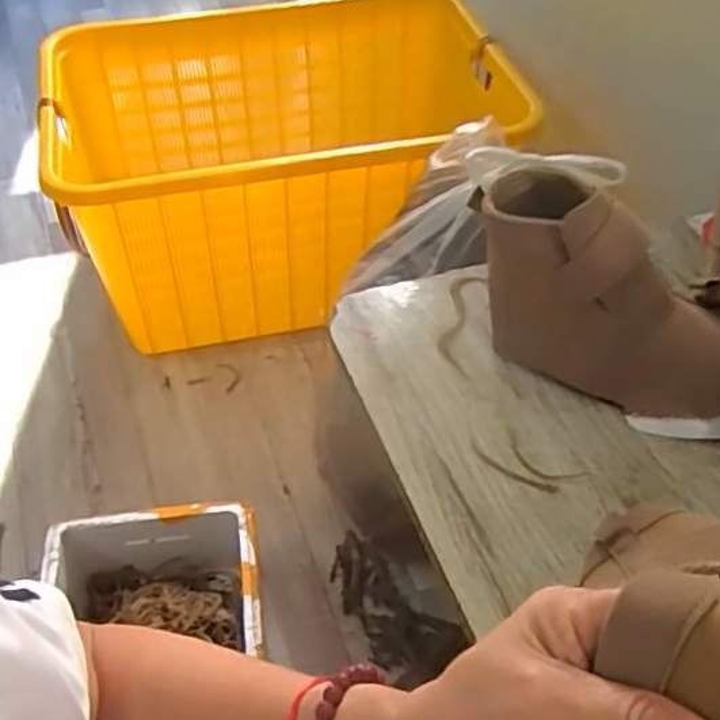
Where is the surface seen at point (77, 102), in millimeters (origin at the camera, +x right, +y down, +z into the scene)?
(-570, -516, 1611)

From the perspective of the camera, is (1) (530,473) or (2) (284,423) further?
(2) (284,423)

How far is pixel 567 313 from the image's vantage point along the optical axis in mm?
652

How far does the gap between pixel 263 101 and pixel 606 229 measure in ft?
3.958

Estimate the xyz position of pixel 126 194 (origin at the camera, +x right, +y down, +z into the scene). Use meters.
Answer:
(-0.340, -0.239, 1.155)

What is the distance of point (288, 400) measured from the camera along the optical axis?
137.0 centimetres

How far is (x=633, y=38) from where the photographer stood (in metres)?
1.663

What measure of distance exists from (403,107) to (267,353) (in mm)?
593

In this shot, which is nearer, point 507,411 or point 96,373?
point 507,411

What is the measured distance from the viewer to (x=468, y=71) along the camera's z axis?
1.538 meters

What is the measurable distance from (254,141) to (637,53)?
31.47 inches

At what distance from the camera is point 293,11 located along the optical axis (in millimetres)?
1600

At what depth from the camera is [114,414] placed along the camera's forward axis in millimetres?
1377

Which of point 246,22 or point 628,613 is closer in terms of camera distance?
point 628,613

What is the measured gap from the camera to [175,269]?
131.8 cm

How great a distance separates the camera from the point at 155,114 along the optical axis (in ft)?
5.492

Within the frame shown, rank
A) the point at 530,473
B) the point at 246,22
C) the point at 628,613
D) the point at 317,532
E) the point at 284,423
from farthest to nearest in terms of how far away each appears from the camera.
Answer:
the point at 246,22, the point at 284,423, the point at 317,532, the point at 530,473, the point at 628,613

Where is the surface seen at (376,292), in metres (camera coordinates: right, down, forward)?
(0.014, -0.062, 0.741)

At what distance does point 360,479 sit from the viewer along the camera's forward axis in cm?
105.2

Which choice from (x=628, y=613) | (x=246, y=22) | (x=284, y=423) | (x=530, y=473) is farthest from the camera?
(x=246, y=22)

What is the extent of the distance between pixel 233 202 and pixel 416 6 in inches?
24.91

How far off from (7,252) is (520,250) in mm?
1417

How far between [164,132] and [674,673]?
1655mm
